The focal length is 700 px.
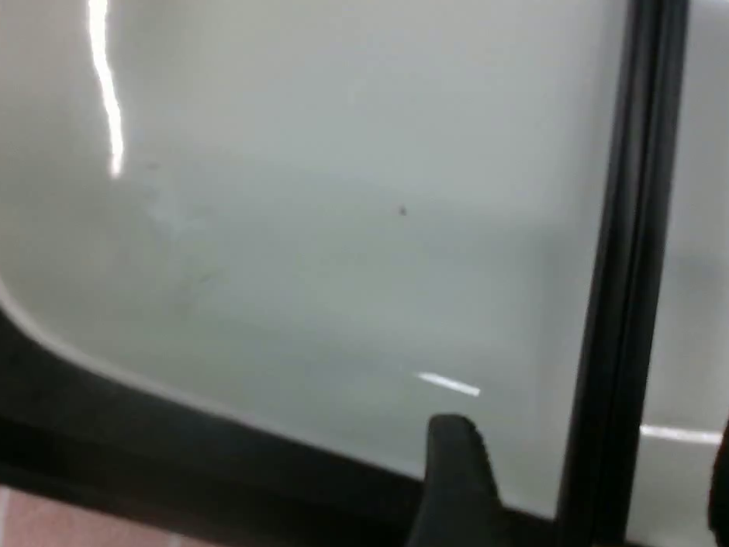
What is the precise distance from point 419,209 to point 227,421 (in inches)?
2.86

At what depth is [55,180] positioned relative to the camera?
0.500ft

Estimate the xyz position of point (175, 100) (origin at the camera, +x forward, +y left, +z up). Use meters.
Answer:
(0.158, 0.042, 0.039)

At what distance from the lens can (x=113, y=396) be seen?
178mm

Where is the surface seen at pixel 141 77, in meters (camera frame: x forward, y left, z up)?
(0.156, 0.050, 0.043)

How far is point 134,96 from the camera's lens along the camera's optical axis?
157 millimetres

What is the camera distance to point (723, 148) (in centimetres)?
15.7

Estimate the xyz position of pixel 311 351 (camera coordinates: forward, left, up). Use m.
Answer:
(0.166, 0.013, -0.019)

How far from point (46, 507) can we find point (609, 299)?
0.155m

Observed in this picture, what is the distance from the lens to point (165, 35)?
0.155 meters

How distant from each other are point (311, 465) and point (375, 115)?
8.9cm

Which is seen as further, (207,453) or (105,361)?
(207,453)

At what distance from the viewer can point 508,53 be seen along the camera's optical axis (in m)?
0.155

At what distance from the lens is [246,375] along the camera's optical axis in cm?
16.2

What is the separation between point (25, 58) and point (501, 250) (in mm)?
111

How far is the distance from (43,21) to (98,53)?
1.2 cm

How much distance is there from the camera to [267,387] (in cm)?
16.2

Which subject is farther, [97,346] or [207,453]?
[207,453]

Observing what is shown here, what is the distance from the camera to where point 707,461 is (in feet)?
0.329

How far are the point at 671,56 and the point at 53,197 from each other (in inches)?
5.37
